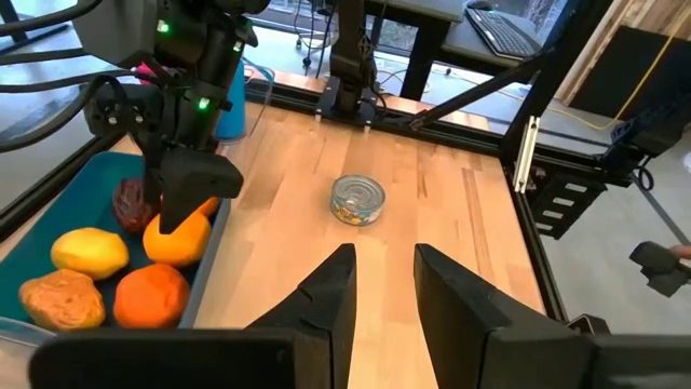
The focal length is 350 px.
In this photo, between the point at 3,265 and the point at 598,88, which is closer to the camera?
the point at 3,265

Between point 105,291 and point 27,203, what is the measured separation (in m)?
0.193

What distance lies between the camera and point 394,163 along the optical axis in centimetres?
68.9

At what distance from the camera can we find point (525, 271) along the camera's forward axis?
21.52 inches

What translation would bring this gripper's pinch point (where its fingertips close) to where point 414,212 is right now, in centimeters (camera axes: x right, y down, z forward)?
(10.1, 0.3, 48.5)

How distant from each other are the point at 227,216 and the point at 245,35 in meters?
0.284

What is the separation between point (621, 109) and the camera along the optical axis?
3499 mm

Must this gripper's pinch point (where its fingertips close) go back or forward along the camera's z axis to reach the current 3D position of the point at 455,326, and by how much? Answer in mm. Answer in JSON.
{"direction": "back", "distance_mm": 37}

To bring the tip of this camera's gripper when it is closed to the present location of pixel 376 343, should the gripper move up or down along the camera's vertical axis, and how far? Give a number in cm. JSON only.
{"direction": "down", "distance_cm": 15.1}

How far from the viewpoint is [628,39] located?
3.150m

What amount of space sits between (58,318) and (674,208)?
3.527m

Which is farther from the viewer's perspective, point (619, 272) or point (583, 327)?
point (619, 272)

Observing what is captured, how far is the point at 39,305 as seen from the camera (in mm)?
333

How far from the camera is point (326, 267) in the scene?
0.086 meters

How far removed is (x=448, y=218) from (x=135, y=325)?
1.546 ft

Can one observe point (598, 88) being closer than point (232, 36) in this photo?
No

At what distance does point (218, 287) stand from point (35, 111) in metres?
2.672

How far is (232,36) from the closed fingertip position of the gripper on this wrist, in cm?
25.4

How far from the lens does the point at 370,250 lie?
514mm

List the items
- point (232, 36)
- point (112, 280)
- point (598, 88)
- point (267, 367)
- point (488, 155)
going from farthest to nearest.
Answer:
point (598, 88) > point (488, 155) > point (112, 280) > point (232, 36) > point (267, 367)

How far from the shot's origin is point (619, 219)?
2341 mm

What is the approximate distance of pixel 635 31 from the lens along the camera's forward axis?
310.6 cm

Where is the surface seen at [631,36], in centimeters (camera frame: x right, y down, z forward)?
(255.3, -147.4, 312.9)

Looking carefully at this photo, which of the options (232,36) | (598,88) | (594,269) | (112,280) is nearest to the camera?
(232,36)

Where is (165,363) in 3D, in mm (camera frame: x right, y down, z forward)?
(-20, 18, 37)

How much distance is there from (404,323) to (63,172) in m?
0.559

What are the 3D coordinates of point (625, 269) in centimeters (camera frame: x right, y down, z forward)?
(159.2, 40.4, 198.8)
